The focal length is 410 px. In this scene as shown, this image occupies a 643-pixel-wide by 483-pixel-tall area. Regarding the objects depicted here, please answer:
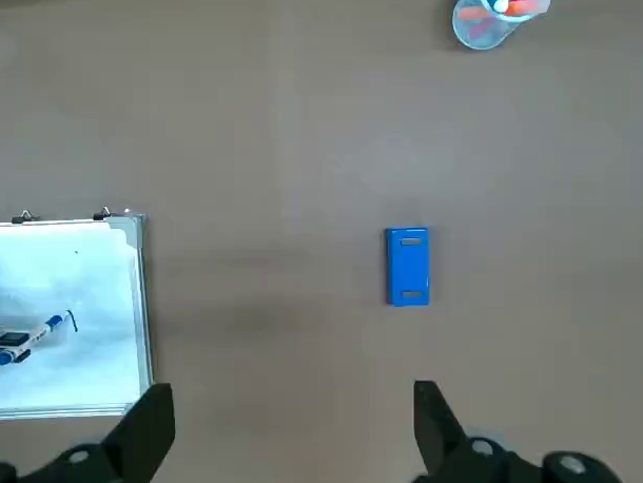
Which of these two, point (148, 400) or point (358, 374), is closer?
point (148, 400)

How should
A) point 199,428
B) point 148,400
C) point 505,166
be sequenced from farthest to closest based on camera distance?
point 199,428 > point 505,166 > point 148,400

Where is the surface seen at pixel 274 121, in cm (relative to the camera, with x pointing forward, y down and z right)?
(56.9, -16.7, -6.5)

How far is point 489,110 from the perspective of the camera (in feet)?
1.85

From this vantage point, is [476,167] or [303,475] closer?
[476,167]

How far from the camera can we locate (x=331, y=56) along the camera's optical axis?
559mm

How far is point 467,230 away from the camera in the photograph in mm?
581

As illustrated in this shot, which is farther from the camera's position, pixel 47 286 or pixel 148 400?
pixel 47 286

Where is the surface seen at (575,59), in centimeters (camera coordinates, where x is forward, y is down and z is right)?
(55.6, -24.9, 34.7)

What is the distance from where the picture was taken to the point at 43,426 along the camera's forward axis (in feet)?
2.03

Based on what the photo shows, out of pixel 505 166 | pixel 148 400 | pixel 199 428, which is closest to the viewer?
pixel 148 400

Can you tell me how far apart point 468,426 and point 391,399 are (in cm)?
12.4

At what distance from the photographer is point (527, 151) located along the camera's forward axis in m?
0.57

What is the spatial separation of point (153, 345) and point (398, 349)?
0.36 meters

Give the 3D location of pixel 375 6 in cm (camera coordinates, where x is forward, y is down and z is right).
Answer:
(55.2, -32.0, 7.4)

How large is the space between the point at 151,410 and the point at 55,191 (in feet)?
1.91

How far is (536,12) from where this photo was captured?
1.516ft

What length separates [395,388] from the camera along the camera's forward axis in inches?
23.86

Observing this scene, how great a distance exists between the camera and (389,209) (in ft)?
1.90

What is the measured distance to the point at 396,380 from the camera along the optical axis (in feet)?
1.99

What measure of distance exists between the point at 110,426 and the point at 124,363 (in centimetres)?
10.9

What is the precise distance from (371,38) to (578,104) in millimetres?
300

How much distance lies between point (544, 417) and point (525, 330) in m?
0.14
